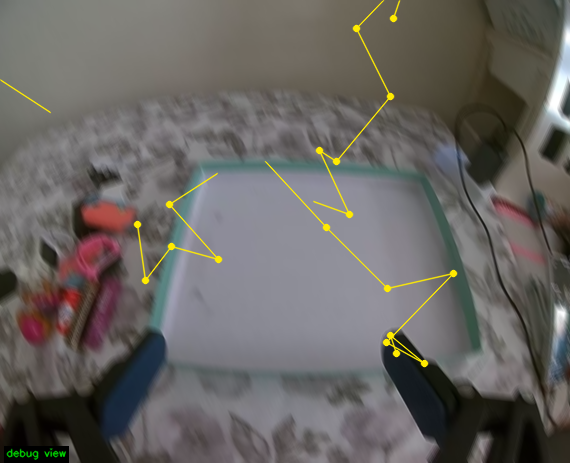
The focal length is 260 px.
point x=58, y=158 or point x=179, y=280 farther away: point x=58, y=158
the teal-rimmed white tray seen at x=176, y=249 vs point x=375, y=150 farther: point x=375, y=150
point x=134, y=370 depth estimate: 6.7 cm
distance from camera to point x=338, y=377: 19.0 cm
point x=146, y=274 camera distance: 24.6 cm
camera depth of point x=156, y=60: 45.9 cm
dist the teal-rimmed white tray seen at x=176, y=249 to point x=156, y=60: 51.4 cm
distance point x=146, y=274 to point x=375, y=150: 35.8 cm
